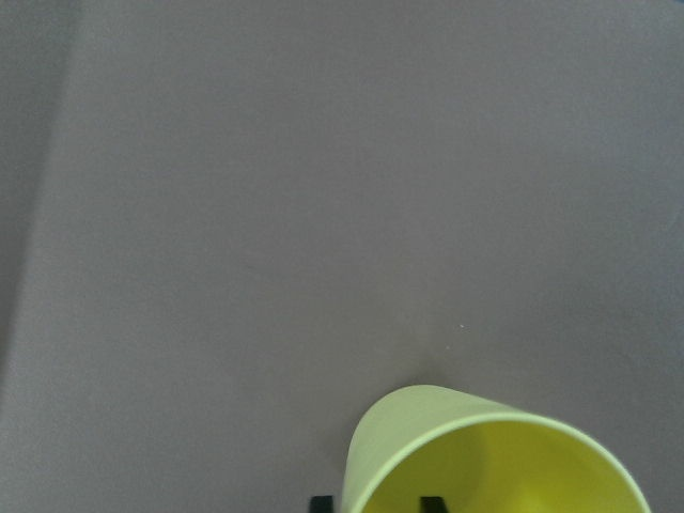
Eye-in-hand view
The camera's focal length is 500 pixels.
| d(the spot at pixel (327, 356), the spot at pixel (683, 87)) (cm) | 18.6 |
| the spot at pixel (683, 87) z-depth (cm) | 20.8 |
| the spot at pixel (613, 70) observed depth (cm) | 20.6 |
